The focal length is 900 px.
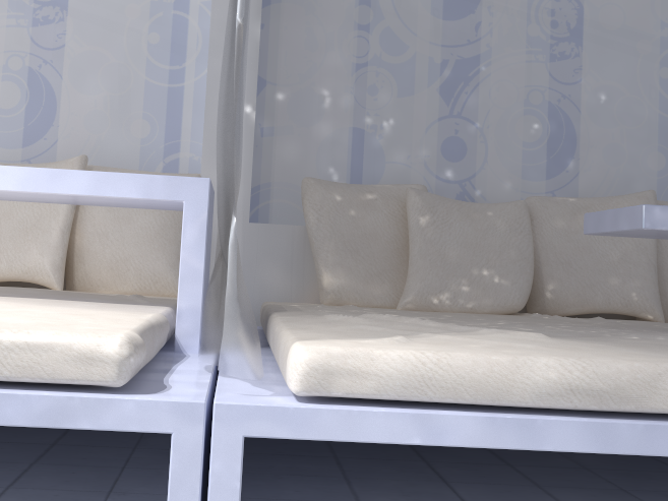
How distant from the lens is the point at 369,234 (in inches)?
137

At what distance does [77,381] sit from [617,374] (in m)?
0.92

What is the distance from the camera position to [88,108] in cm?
367

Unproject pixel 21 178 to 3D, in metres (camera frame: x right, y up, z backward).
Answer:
(-0.80, 0.18, -2.26)

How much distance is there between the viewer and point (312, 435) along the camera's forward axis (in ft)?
5.00

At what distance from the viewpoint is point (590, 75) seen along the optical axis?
12.8 ft

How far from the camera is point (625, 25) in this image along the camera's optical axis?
12.9 ft

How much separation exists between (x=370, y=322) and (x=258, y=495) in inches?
18.8

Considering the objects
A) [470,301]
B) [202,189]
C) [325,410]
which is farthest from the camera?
[470,301]

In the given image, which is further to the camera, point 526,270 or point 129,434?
point 526,270

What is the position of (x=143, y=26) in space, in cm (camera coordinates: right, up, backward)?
(-80, 94, -370)

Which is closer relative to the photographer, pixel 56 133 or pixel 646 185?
pixel 56 133

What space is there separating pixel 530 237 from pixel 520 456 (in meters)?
0.99

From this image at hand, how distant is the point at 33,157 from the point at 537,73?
216cm

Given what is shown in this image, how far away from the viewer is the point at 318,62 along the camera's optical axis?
378 cm

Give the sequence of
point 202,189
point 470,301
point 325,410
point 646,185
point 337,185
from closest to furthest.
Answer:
point 325,410
point 202,189
point 470,301
point 337,185
point 646,185

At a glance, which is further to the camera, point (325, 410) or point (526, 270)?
point (526, 270)

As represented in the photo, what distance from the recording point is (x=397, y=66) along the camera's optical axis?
382 cm

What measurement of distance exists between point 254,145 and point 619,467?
1.88m

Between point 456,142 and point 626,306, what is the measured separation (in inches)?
37.8

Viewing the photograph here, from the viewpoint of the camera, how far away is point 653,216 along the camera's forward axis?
2.43 meters

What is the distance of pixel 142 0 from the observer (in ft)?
12.2

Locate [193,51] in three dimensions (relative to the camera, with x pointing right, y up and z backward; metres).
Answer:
(-0.59, 0.84, -3.72)
